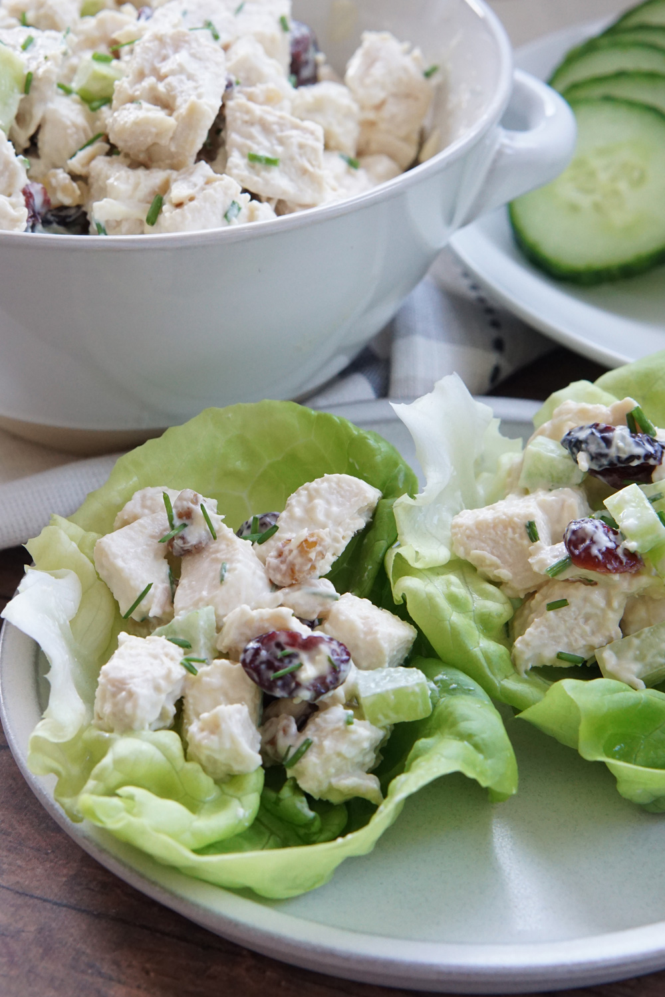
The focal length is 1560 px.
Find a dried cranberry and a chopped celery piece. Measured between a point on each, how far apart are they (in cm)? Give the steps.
Dried cranberry: pixel (296, 664), depth: about 23.0 cm
Chopped celery piece: pixel (393, 695), depth: about 23.4 cm
Difference in the image plane: about 1.5 cm
Depth difference = 23.4 - 23.0 = 0.4 cm
Distance = sqrt(difference in the image plane^2 + depth difference^2) = sqrt(1.5^2 + 0.4^2) = 1.6 cm
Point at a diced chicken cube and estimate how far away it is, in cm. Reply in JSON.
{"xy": [169, 98], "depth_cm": 28.2}
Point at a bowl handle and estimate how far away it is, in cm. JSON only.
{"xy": [527, 145], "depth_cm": 30.3}
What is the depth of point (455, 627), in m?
0.247
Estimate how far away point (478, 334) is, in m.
0.342
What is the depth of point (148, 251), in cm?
25.6
